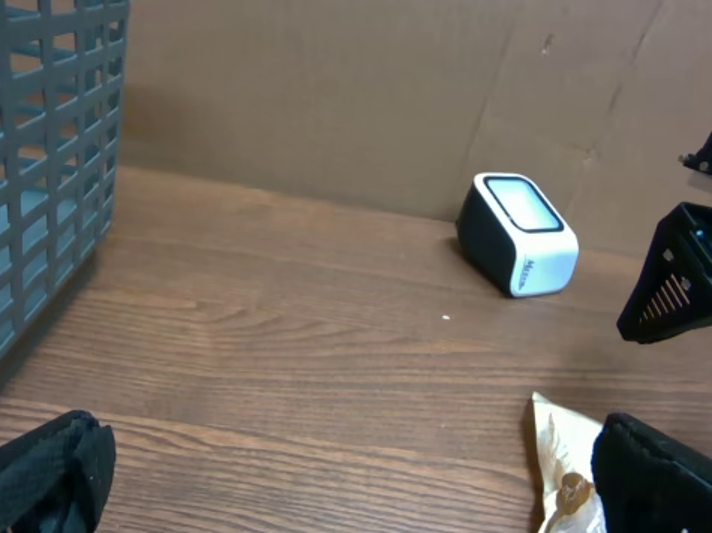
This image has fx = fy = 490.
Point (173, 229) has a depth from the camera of 48.2 cm.
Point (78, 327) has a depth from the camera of 33.6 cm.
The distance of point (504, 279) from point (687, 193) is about 31.5 cm.
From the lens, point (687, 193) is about 62.4 cm away.
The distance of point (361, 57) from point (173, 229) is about 28.2 cm.
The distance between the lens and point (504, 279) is 49.4 cm.
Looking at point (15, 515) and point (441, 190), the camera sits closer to point (15, 515).
